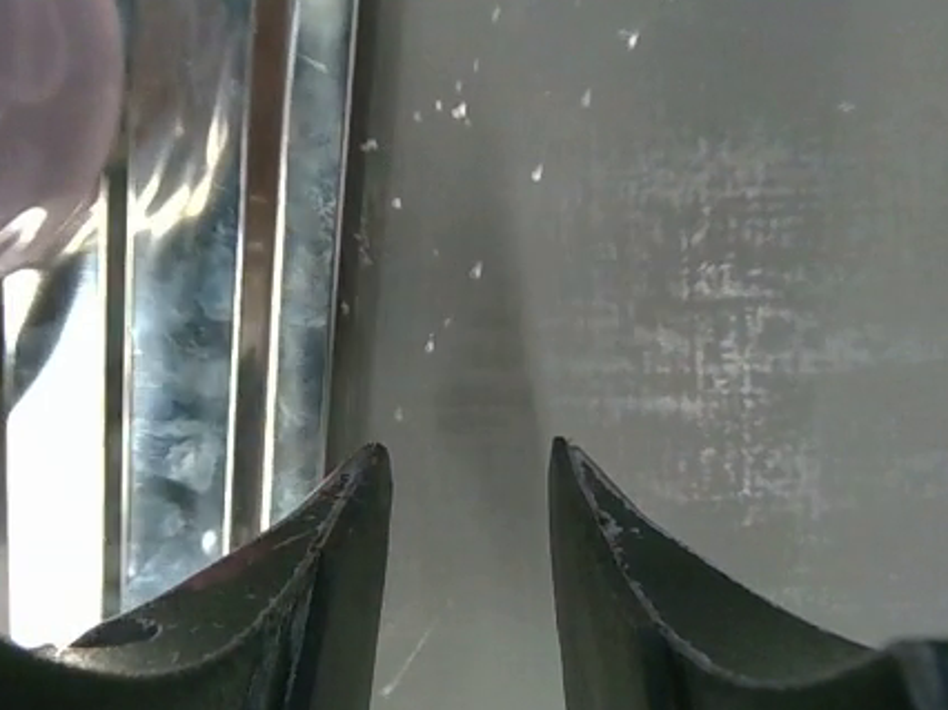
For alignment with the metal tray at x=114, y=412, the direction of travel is left.
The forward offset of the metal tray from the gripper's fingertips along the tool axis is 1.8 cm.
